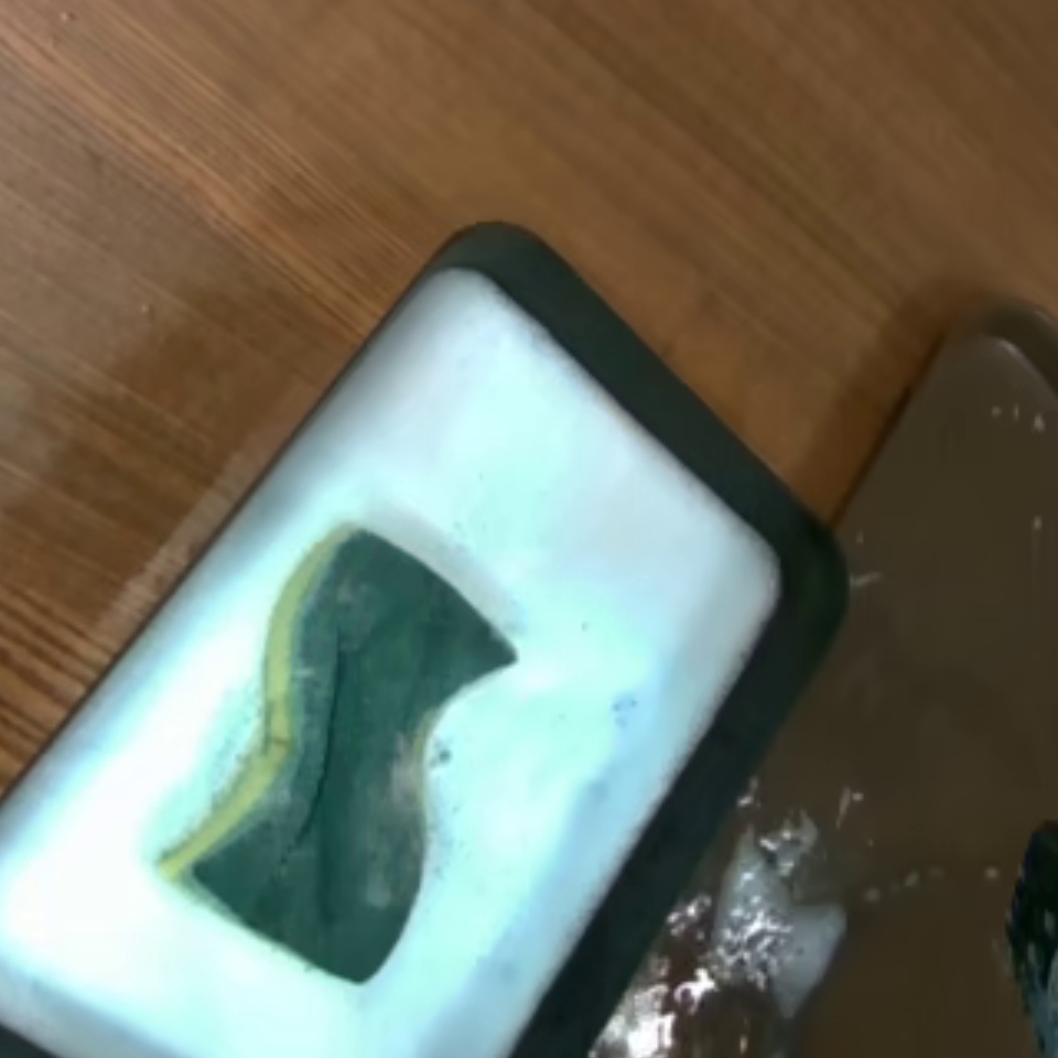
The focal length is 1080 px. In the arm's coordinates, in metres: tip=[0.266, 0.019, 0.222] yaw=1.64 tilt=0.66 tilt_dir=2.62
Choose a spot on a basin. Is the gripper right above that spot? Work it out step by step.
Basin: pixel (643, 487)
Going straight down, the gripper lands at: (151, 674)
Offset right in the image ≈ 0.164 m
Offset up in the image ≈ 0.062 m
Image right, in the arm's axes = (cos(yaw), sin(yaw)) = (cos(1.64), sin(1.64)) = (-0.069, 0.998)
Image up, in the arm's axes = (-sin(yaw), cos(yaw)) = (-0.998, -0.069)
Move = offset right × image right + offset up × image up = 0.164 × (-0.069, 0.998) + 0.062 × (-0.998, -0.069) = (-0.073, 0.159) m
Goal = tip + move = (0.266, 0.019) + (-0.073, 0.159) = (0.193, 0.178) m
Distance to move = √((-0.073)² + 0.159²) = 0.175 m
Lined up (within 0.02 m)? 0.175 ≥ 0.02, so no
